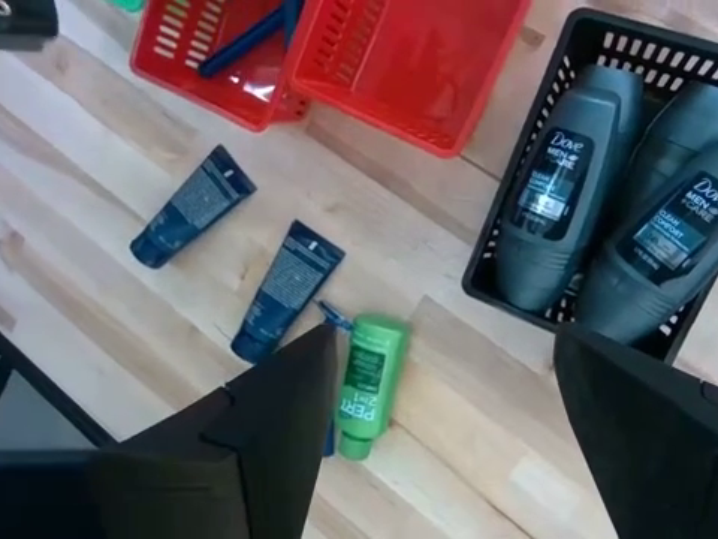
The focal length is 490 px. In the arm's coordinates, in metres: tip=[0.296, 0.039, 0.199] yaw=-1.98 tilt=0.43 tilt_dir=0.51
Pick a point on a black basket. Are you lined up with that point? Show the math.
Black basket: at (485, 282)
Spot straight below the gripper: (532, 276)
Error right in the picture ≈ -0.026 m
Error up in the picture ≈ -0.005 m
Picture right, in the arm's axes = (cos(yaw), sin(yaw)) = (cos(-1.98), sin(-1.98)) = (-0.398, -0.917)
Picture up, in the arm's axes = (-sin(yaw), cos(yaw)) = (0.917, -0.398)
Move = error right × picture right + error up × picture up = -0.026 × (-0.398, -0.917) + (-0.005) × (0.917, -0.398) = (0.006, 0.026) m
Goal = tip + move = (0.296, 0.039) + (0.006, 0.026) = (0.302, 0.065) m
Distance to move = √(0.006² + 0.026²) = 0.027 m
Lined up (within 0.02 m)? 0.027 ≥ 0.02, so no
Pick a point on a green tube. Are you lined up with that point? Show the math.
Green tube: at (368, 384)
Spot straight below the gripper: (532, 276)
Error right in the picture ≈ -0.105 m
Error up in the picture ≈ -0.078 m
Picture right, in the arm's axes = (cos(yaw), sin(yaw)) = (cos(-1.98), sin(-1.98)) = (-0.398, -0.917)
Picture up, in the arm's axes = (-sin(yaw), cos(yaw)) = (0.917, -0.398)
Move = error right × picture right + error up × picture up = -0.105 × (-0.398, -0.917) + (-0.078) × (0.917, -0.398) = (-0.030, 0.127) m
Goal = tip + move = (0.296, 0.039) + (-0.030, 0.127) = (0.266, 0.166) m
Distance to move = √((-0.030)² + 0.127²) = 0.130 m
Lined up (within 0.02 m)? 0.130 ≥ 0.02, so no
